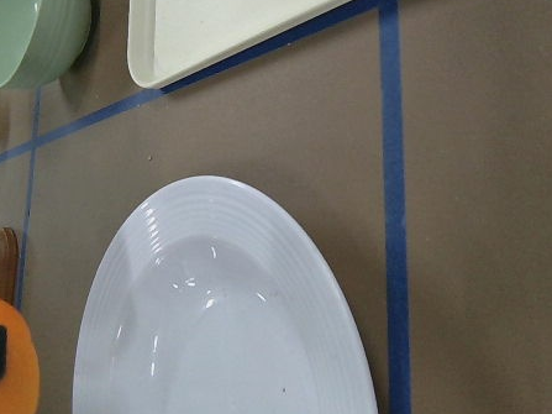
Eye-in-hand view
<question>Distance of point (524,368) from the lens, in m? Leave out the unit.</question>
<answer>0.199</answer>
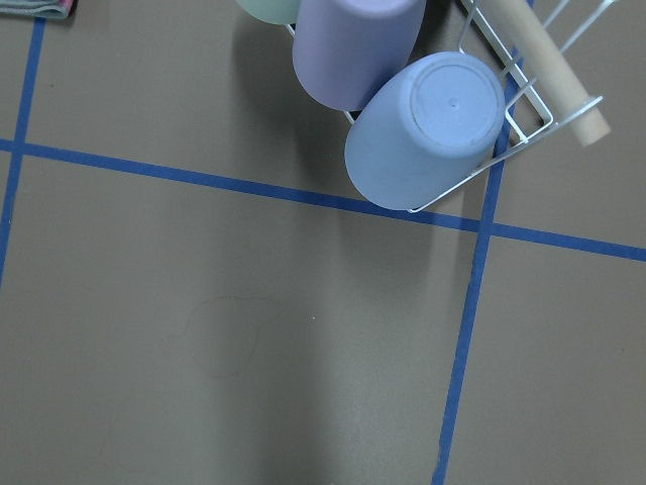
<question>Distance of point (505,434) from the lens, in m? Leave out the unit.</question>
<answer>0.388</answer>
